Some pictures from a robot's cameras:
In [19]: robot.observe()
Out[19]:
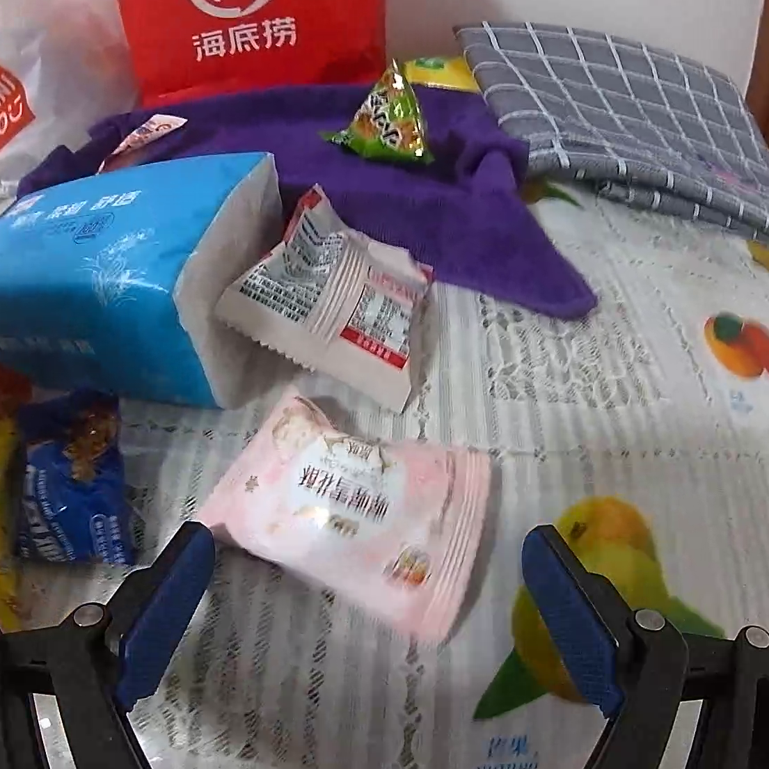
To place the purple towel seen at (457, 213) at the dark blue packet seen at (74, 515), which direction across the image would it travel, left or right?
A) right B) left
B
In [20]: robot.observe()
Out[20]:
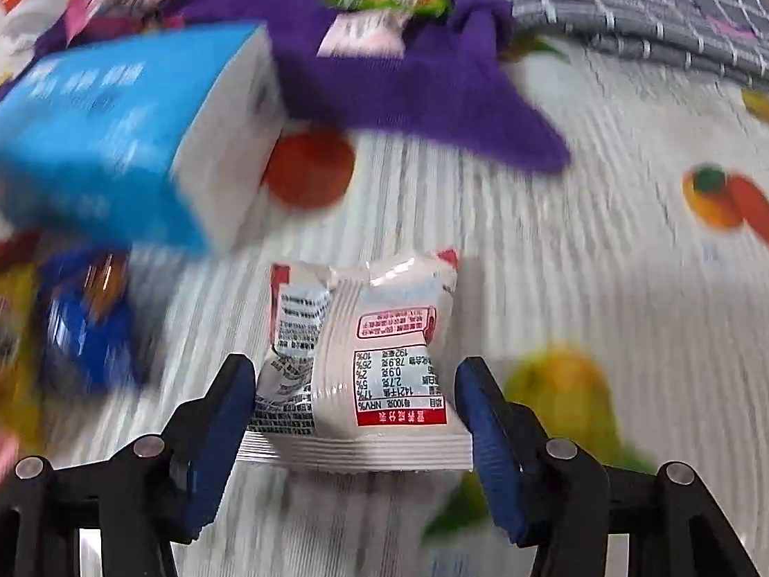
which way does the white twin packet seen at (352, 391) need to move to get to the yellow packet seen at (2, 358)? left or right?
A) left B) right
A
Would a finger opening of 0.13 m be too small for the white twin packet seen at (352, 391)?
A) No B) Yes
A
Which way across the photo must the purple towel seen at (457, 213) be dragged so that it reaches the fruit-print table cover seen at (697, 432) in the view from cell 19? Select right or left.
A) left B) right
B
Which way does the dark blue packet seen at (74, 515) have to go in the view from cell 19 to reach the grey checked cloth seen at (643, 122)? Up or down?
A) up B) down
A
